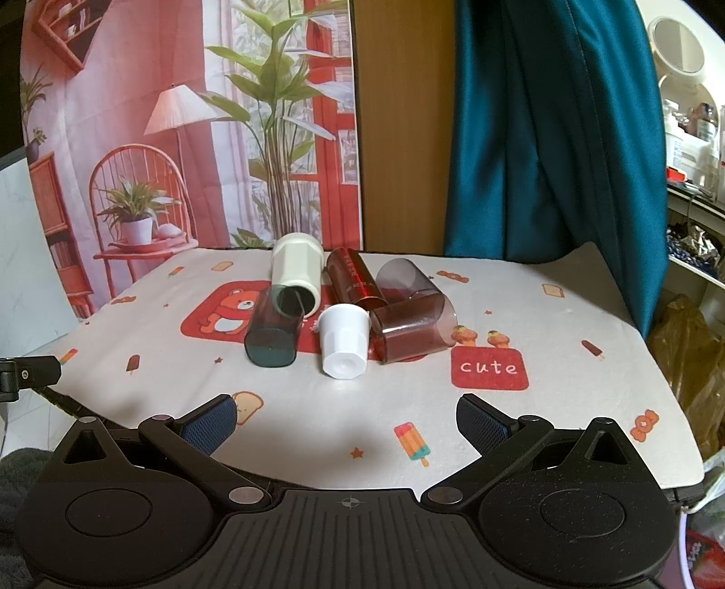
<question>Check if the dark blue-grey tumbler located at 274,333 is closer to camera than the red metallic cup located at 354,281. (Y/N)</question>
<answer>Y</answer>
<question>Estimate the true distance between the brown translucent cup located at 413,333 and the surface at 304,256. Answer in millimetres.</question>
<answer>214 millimetres</answer>
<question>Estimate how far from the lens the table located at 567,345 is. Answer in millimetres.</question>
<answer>397 millimetres</answer>
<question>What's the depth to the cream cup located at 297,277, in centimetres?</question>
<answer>45 centimetres</answer>
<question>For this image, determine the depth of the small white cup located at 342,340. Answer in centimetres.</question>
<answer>36 centimetres</answer>
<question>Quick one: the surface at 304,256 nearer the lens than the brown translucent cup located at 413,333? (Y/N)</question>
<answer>N</answer>
